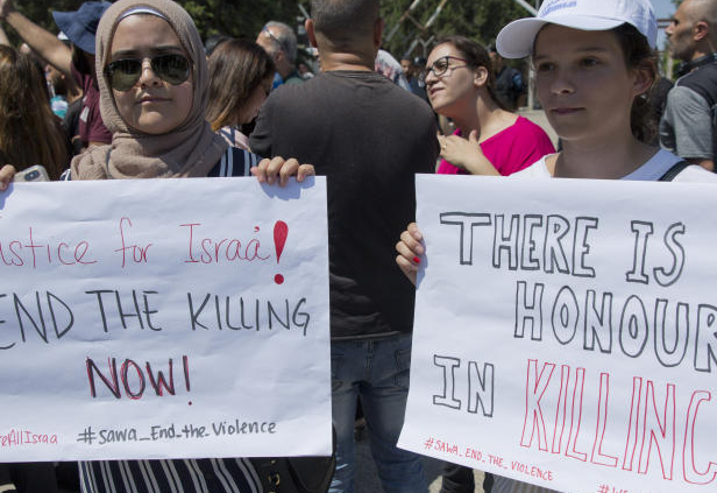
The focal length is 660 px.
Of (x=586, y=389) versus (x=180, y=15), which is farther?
(x=180, y=15)

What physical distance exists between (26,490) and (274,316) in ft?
7.25

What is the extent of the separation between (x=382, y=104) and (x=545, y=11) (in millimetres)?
738

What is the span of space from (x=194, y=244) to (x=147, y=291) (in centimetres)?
16

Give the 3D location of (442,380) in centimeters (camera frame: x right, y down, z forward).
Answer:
(20, 32, 158)

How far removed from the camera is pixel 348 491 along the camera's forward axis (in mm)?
2297

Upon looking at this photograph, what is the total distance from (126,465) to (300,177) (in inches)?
32.5

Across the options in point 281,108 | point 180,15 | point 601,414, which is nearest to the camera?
point 601,414

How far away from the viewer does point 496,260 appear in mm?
1514

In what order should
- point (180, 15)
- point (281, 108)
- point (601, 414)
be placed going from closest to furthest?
point (601, 414)
point (180, 15)
point (281, 108)

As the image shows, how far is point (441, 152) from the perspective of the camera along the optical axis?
7.88 feet

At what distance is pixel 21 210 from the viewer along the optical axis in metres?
1.55

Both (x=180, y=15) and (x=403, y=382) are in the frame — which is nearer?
(x=180, y=15)

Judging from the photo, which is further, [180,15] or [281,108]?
[281,108]

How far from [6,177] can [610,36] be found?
141 cm

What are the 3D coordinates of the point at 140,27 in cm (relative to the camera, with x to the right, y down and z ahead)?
(-51, -51, 160)

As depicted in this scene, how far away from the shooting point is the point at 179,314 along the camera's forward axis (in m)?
1.58

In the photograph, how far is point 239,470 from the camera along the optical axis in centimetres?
164

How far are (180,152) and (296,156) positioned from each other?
56 centimetres

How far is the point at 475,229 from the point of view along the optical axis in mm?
1534

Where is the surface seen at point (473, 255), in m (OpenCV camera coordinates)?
(0.27, 0.02, 1.54)

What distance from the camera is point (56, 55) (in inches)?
139

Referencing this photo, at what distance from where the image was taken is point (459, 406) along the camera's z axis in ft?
5.11
